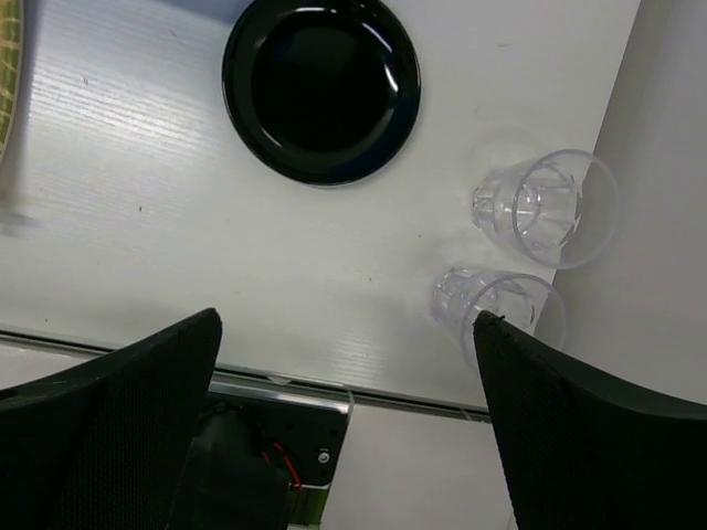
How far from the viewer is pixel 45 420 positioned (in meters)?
0.067

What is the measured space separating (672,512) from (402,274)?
12.73 inches

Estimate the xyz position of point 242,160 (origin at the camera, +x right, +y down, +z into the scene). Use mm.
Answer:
(-95, -79, 339)

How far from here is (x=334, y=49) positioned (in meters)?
0.325

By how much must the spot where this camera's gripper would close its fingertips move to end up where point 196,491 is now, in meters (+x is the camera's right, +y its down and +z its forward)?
(-0.087, 0.109, 0.090)

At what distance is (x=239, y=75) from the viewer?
31.2 centimetres

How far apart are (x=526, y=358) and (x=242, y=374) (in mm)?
315

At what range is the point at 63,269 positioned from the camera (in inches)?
13.05

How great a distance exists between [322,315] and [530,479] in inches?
11.27

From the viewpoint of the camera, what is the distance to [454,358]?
40.5cm

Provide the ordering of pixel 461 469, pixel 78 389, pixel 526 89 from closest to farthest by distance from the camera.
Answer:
pixel 78 389 < pixel 526 89 < pixel 461 469

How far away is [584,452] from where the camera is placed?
74 mm

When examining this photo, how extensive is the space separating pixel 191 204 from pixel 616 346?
363mm

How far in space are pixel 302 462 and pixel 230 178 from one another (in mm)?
254

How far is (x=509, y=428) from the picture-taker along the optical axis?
0.111 meters

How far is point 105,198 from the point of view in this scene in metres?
0.328

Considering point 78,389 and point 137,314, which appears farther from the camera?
point 137,314

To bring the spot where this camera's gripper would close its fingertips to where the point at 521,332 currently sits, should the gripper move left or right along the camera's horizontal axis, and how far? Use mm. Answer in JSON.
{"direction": "right", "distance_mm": 49}

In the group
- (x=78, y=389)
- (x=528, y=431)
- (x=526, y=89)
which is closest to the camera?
(x=78, y=389)

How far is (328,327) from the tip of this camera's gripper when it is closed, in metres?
0.233

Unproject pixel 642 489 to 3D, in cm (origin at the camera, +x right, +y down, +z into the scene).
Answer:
(3.9, 3.2, 6.1)

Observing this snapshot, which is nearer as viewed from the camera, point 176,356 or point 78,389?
point 78,389

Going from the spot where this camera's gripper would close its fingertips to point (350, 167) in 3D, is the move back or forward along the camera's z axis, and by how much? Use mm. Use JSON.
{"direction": "forward", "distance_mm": 194}

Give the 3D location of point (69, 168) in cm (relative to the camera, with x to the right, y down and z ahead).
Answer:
(-21.9, -7.0, 31.9)

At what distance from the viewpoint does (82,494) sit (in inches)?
3.01

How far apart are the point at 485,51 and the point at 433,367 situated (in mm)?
279
